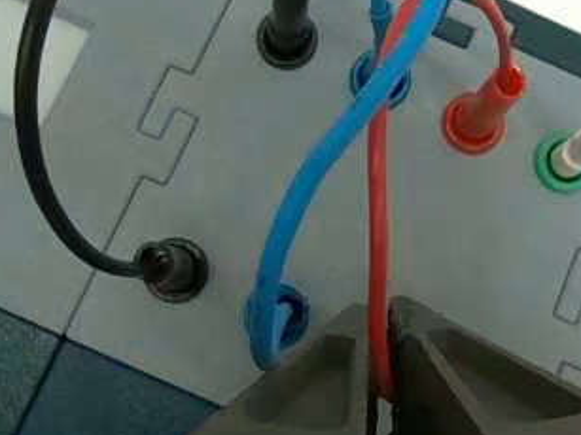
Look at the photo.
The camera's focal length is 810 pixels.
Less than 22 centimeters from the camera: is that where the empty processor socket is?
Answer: I can't see the empty processor socket here.
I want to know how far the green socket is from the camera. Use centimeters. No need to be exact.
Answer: 17 centimeters
